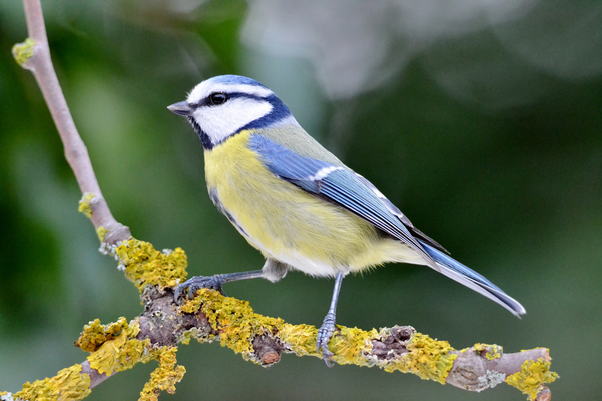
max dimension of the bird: 109mm
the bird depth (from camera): 175mm
